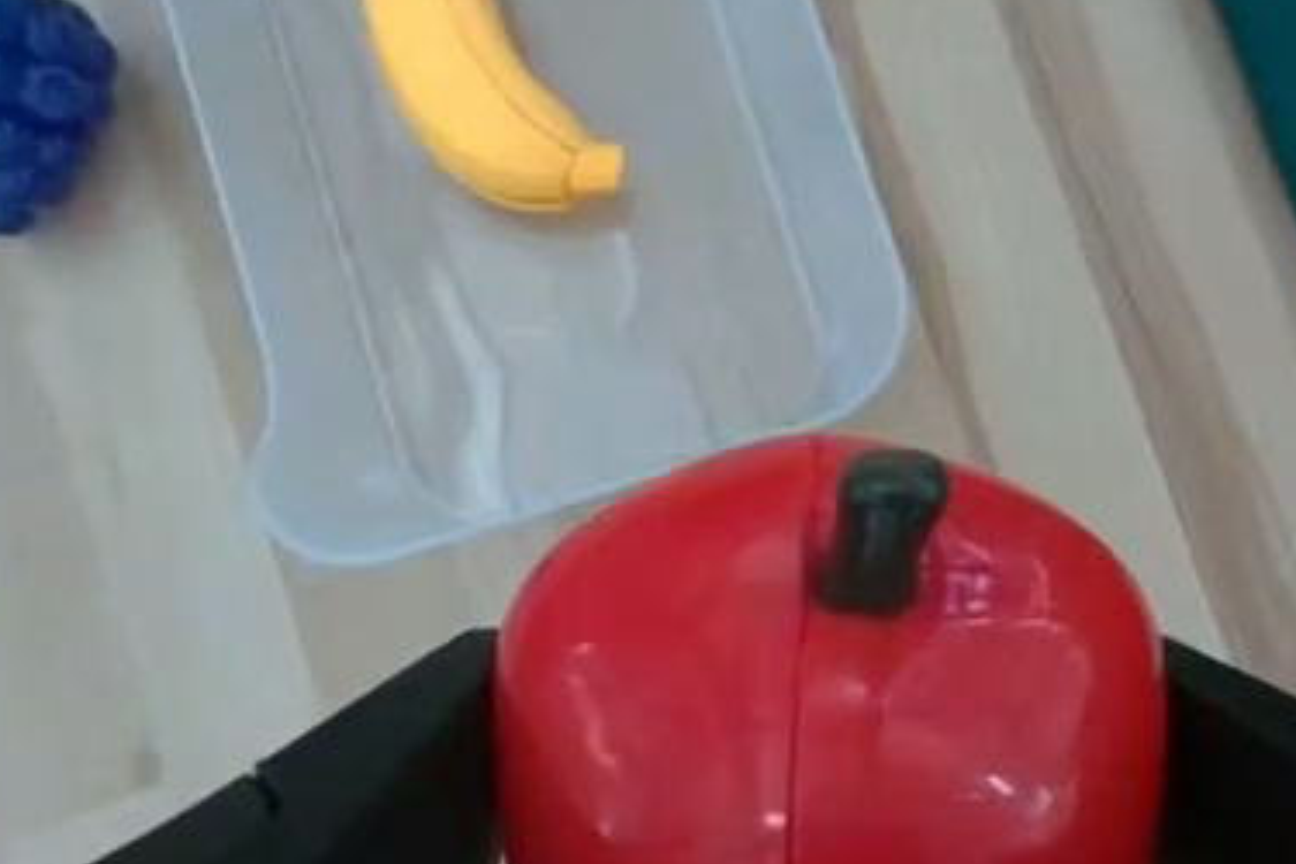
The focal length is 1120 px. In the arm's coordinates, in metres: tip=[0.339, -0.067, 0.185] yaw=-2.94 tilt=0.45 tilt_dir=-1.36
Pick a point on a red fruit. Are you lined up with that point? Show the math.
Red fruit: at (827, 765)
Spot straight below the gripper: (838, 696)
Error right in the image ≈ -0.004 m
Error up in the image ≈ -0.002 m
Image right, in the arm's axes = (cos(yaw), sin(yaw)) = (cos(-2.94), sin(-2.94)) = (-0.980, -0.200)
Image up, in the arm's axes = (-sin(yaw), cos(yaw)) = (0.200, -0.980)
Move = error right * image right + error up * image up = -0.004 * (-0.980, -0.200) + (-0.002) * (0.200, -0.980) = (0.004, 0.003) m
Goal = tip + move = (0.339, -0.067) + (0.004, 0.003) = (0.343, -0.064) m
Length of the move = sqrt(0.004^2 + 0.003^2) = 0.005 m
Lined up (within 0.02 m)? 0.005 < 0.02, so yes
